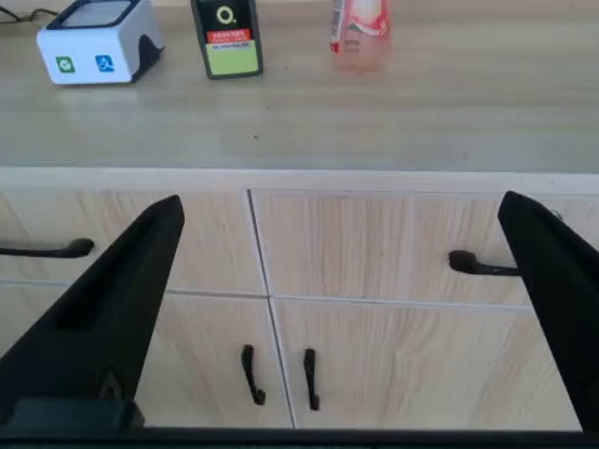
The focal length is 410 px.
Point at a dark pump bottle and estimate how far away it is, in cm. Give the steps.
Position in the image: (225, 51)
Edge pixels: (199, 41), (258, 33)
Span in pixels = sqrt((258 - 199)**2 + (41 - 33)**2) = 60 px
Actual span ~ 6.2 cm
Depth = focal length * actual span / span in pixels = 410 * 6.2 / 60 = 42.4 cm
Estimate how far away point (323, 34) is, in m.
0.531
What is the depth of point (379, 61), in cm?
44.0
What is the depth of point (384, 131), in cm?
35.6
